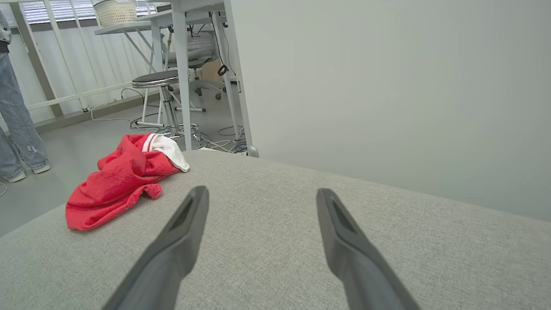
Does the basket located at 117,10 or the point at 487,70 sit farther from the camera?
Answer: Looks like the basket located at 117,10.
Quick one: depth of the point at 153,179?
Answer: That's 0.45 metres.
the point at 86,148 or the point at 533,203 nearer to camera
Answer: The closer one is the point at 533,203.
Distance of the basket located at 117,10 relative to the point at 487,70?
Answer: roughly 2.22 metres
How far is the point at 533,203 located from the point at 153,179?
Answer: Approximately 0.65 metres.
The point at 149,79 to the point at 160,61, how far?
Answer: That's roughly 0.55 metres.
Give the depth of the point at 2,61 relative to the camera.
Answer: 1.46 metres.
